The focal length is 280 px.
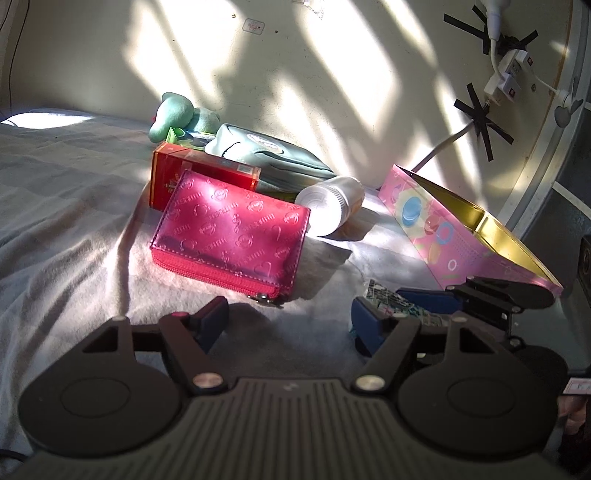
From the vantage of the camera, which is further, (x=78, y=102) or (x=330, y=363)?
(x=78, y=102)

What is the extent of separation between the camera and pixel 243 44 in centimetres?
37.1

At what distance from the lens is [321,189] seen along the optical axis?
0.258 meters

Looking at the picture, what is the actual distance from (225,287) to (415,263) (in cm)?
23.8

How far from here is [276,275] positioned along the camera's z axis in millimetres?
177

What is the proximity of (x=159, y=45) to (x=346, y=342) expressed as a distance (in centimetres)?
50.8

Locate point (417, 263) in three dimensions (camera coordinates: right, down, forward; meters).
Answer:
(0.161, 0.032, 0.315)

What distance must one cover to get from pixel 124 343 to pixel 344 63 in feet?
1.622

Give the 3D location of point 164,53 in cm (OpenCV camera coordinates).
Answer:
(-21.2, -31.6, 35.9)

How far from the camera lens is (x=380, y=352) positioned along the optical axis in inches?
2.87

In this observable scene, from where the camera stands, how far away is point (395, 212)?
43.4 cm

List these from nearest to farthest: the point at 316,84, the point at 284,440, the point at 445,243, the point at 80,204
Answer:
1. the point at 284,440
2. the point at 80,204
3. the point at 445,243
4. the point at 316,84

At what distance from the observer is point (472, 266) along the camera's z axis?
0.250m

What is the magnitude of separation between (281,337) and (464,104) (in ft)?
1.919

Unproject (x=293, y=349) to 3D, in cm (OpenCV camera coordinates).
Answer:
(0.3, 6.7, 15.6)

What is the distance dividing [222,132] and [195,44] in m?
0.254

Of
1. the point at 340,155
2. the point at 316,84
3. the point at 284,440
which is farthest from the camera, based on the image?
the point at 340,155

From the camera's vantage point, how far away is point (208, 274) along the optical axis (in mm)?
169

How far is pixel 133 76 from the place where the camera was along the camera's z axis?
1.221 ft

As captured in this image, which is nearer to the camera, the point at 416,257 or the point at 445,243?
the point at 445,243

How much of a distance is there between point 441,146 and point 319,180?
0.359m

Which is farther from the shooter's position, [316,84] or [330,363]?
[316,84]

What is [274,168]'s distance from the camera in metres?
0.259
